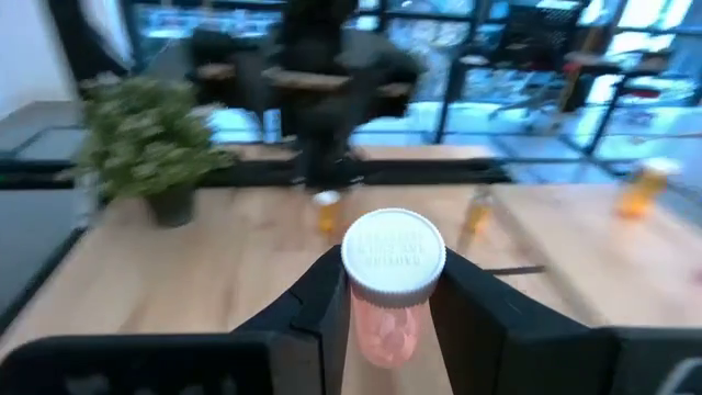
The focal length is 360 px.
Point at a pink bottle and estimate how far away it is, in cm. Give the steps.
Location: (393, 248)
Endpoints: (346, 272), (427, 300)
Size in the image = sqrt((427 - 346)^2 + (300 - 272)^2) = 86 px
Actual size ≈ 2.0 cm
Depth = focal length * actual size / size in the image = 360 * 2.0 / 86 = 8.4 cm
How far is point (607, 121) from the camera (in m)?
2.969
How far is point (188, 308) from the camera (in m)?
0.415
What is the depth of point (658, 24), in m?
3.111
